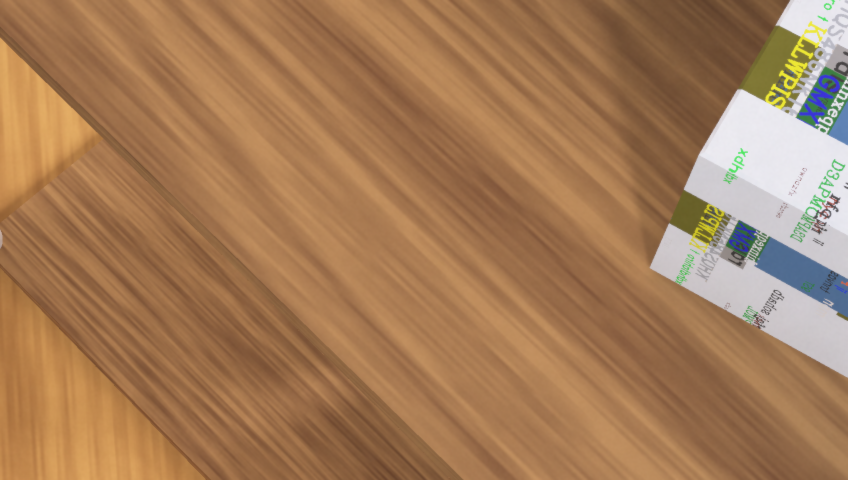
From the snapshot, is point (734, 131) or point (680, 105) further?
point (680, 105)

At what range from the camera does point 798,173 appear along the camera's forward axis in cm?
37.6

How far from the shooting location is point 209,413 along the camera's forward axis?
27.46 inches

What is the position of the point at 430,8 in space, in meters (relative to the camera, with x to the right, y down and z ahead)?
(0.002, -0.058, 0.460)

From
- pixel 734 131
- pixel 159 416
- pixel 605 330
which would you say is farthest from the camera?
pixel 159 416

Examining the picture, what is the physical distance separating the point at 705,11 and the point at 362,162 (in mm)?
97

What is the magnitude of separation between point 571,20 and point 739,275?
8.6cm

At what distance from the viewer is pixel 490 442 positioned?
41.6 centimetres

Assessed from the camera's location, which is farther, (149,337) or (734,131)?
(149,337)

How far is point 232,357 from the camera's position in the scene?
707 mm

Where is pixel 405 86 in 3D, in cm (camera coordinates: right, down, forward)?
(-0.5, -3.8, 45.1)

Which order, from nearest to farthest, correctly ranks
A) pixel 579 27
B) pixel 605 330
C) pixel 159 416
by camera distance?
pixel 605 330
pixel 579 27
pixel 159 416

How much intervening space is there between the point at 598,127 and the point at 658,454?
0.08 meters

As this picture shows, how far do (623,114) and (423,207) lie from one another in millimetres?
56

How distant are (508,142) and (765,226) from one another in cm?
8.1

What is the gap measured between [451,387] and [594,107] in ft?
0.27

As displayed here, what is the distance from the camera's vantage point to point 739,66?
1.502 ft

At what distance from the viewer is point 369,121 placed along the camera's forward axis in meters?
0.45

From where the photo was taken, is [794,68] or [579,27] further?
[579,27]

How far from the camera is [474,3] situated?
1.512 feet

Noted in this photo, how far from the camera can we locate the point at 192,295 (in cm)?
71.6

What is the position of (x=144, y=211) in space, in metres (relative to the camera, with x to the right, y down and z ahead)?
(-0.111, -0.011, 0.729)

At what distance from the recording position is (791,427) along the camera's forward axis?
16.58 inches
